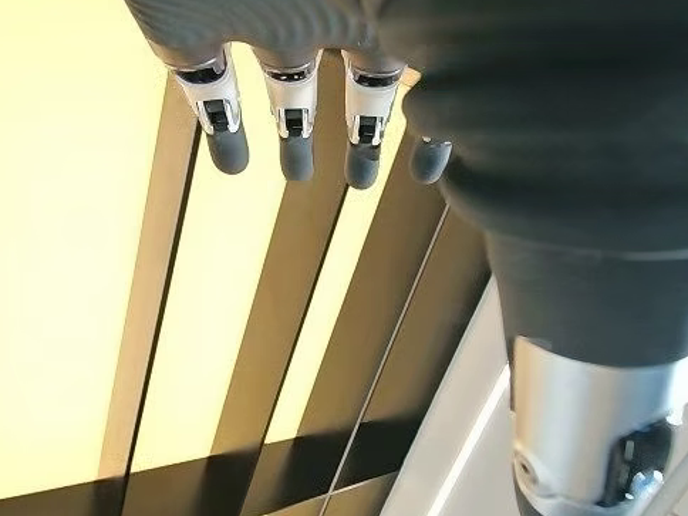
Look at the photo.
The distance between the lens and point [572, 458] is 7.6 cm.
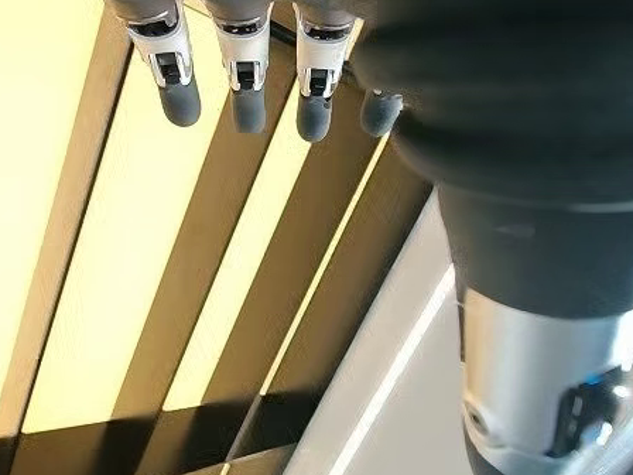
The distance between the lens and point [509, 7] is 5.2 cm.
